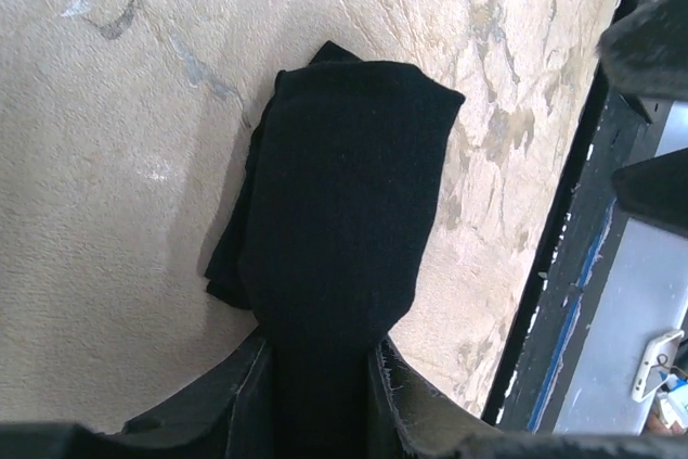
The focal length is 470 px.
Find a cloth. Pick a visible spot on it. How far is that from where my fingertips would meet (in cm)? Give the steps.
Where the fingertips would meet: pixel (324, 329), depth ≈ 14.8 cm
Cloth: pixel (320, 249), depth ≈ 11.4 cm
Ahead = object depth - fingertip depth = 11.4 - 14.8 = -3.4 cm
Right of the fingertips ≈ 0.1 cm
Down from the fingertips ≈ -2.5 cm
Straight-line distance = √(ahead² + right² + down²) = √((-3.4)² + 0.1² + (-2.5)²) = 4.2 cm
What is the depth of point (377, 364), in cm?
10.4
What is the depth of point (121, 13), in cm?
10.1
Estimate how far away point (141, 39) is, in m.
0.10
